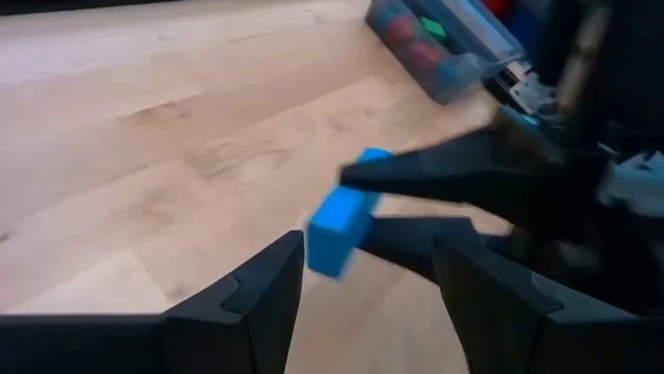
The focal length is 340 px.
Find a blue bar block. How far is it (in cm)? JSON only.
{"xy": [337, 228], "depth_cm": 11.8}
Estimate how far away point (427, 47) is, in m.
0.436
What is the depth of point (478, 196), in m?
0.125
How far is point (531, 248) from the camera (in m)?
0.142
